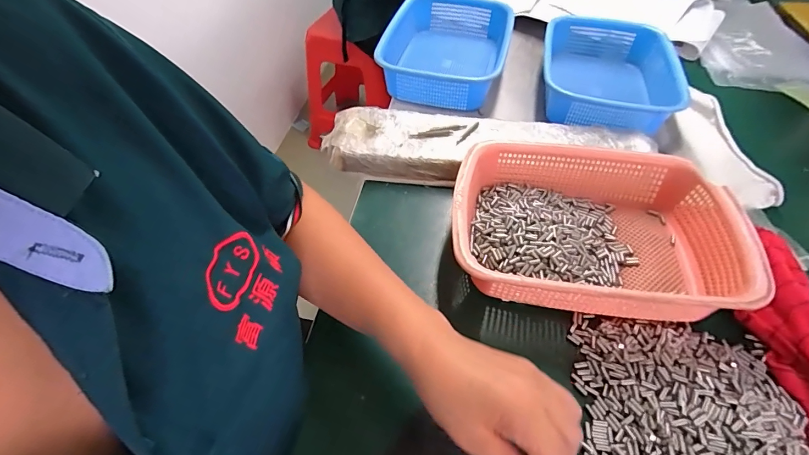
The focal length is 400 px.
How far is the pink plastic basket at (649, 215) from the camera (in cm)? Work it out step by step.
Edge pixels: (452, 225), (767, 256)
Physical span ≈ 35.8 cm
Apparent span = √((767 - 452)² + (256 - 225)²) = 317 px
Distance from the camera = focal length × physical span / apparent span = 400 × 35.8 / 317 = 45.2 cm
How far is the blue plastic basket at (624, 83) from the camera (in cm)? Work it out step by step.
Edge pixels: (543, 78), (686, 78)
Physical span ≈ 24.3 cm
Apparent span = 686 - 543 = 143 px
Distance from the camera = focal length × physical span / apparent span = 400 × 24.3 / 143 = 68.0 cm
